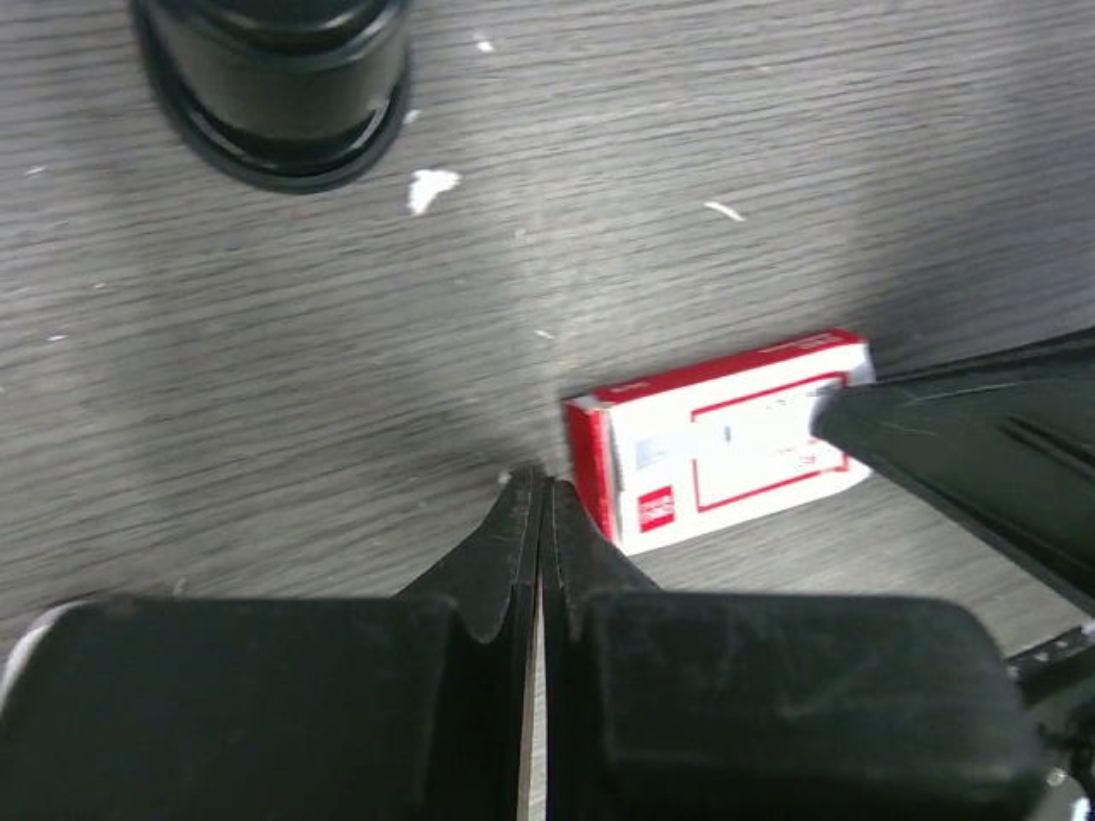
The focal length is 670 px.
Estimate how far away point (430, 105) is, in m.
0.12
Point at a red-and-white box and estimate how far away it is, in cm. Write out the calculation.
Pixel: (702, 448)
Edge pixels: (708, 362), (748, 518)
Span in pixels = sqrt((748 - 708)^2 + (518 - 362)^2) = 161 px
Actual span: about 4.0 cm
Distance = focal length * actual span / span in pixels = 670 * 4.0 / 161 = 16.6 cm
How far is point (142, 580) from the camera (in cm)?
13.2
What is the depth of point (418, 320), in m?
0.13
